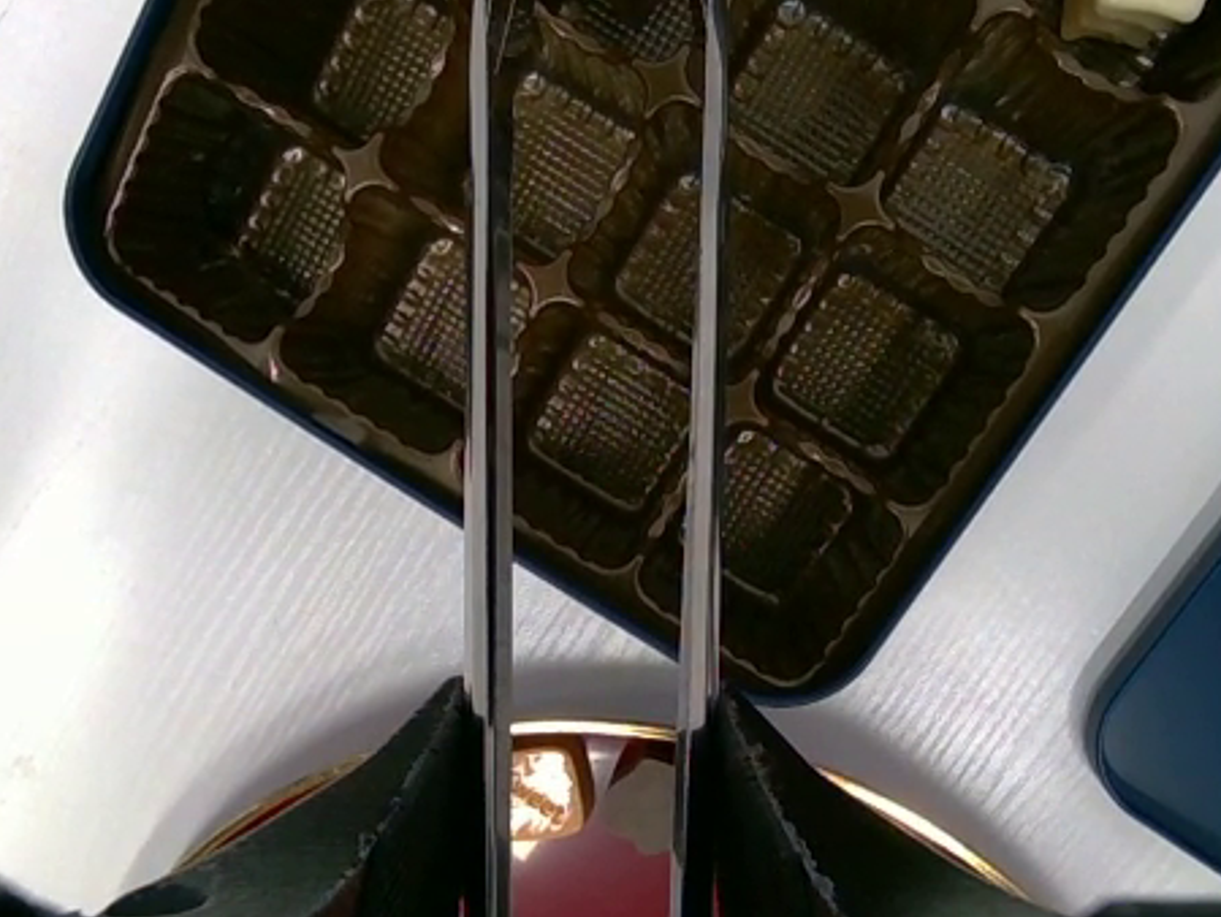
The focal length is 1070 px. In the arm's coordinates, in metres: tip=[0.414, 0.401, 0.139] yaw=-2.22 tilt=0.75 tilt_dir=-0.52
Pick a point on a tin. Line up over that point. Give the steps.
Tin: pixel (145, 215)
Where the gripper would land: (633, 626)
Offset right in the image ≈ -0.102 m
Offset up in the image ≈ 0.082 m
Image right, in the arm's axes = (cos(yaw), sin(yaw)) = (cos(-2.22), sin(-2.22)) = (-0.605, -0.797)
Image up, in the arm's axes = (-sin(yaw), cos(yaw)) = (0.797, -0.605)
Move = offset right × image right + offset up × image up = -0.102 × (-0.605, -0.797) + 0.082 × (0.797, -0.605) = (0.127, 0.032) m
New position = tip + move = (0.414, 0.401) + (0.127, 0.032) = (0.541, 0.433) m
Distance to move = √(0.127² + 0.032²) = 0.131 m
Lined up to begin with (within 0.02 m)? 0.131 ≥ 0.02, so no
